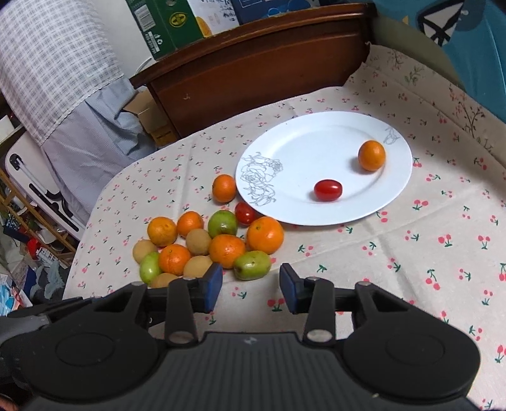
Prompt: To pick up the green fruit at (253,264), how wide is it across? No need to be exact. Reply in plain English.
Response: Best guess: 3 cm.

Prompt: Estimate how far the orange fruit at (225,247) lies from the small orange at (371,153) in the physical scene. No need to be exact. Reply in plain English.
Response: About 16 cm, straight-line.

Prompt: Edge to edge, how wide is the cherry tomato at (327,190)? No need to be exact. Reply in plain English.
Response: About 3 cm, judging by the image.

